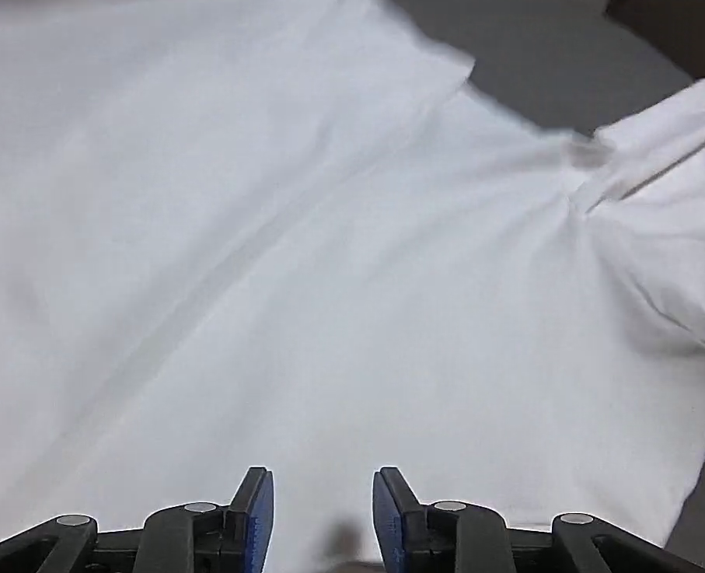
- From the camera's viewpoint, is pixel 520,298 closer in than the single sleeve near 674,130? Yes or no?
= Yes.
